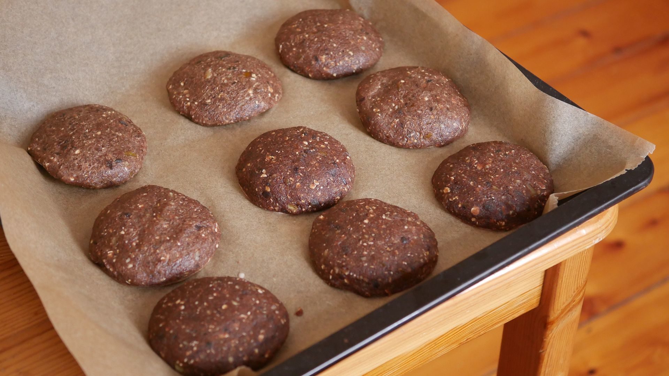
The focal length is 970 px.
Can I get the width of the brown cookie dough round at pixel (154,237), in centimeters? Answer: Around 8.5 cm, I'd say.
